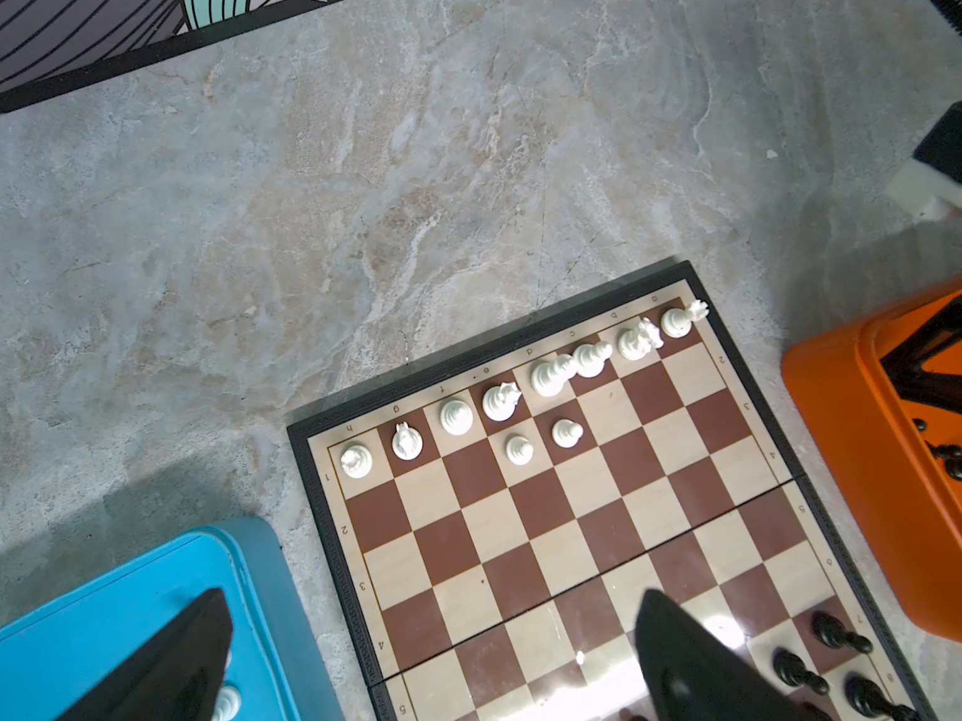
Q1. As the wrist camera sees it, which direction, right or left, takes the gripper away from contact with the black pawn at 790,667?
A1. Left

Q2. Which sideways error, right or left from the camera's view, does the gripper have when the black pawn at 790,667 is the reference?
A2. Left

